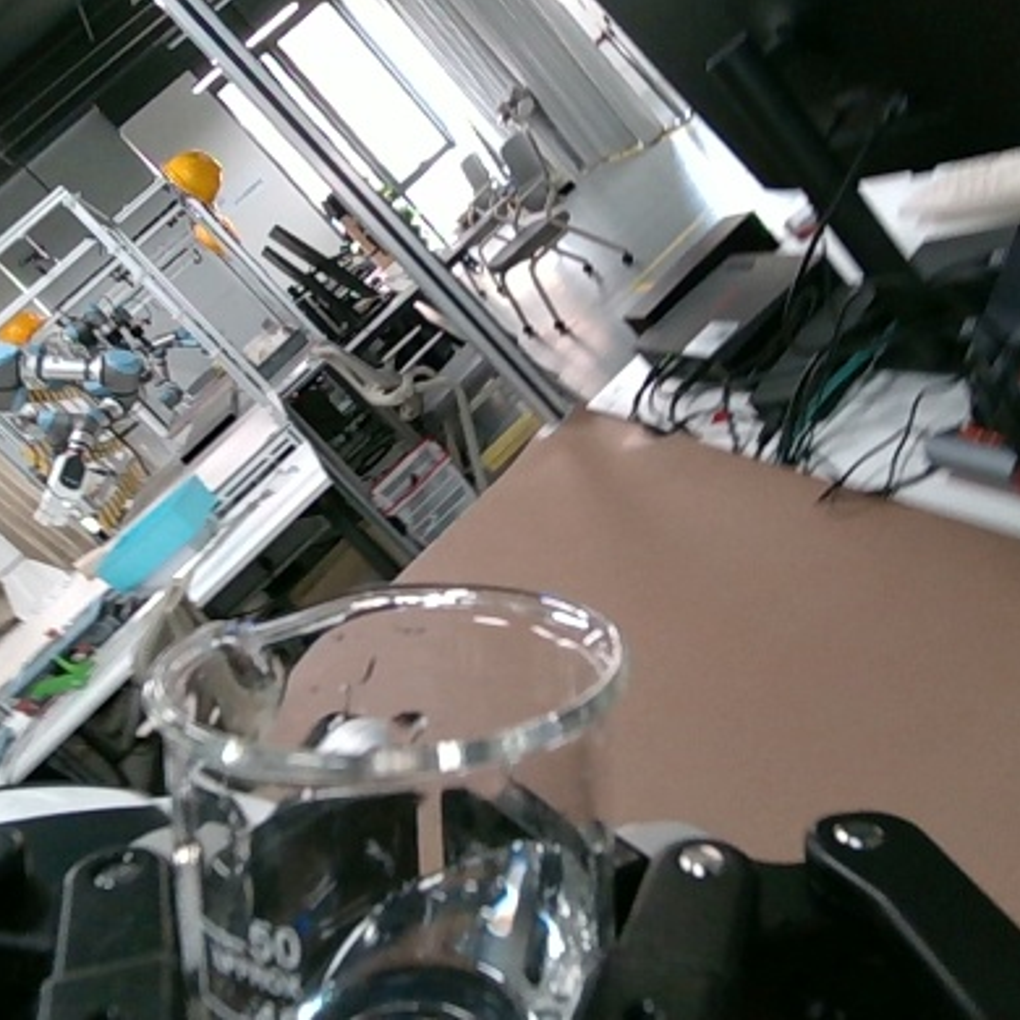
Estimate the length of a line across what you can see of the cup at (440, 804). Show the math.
Actual size ≈ 4.5 cm
Edges: (173, 804), (602, 804)
Size in pixels = 602 - 173 = 429 px
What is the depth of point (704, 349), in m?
1.147
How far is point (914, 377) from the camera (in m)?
0.879
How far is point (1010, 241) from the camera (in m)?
0.867
